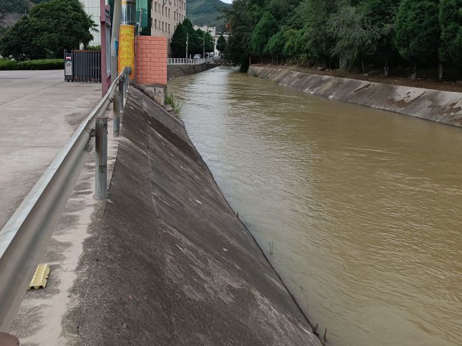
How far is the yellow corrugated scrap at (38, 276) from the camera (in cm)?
298.2
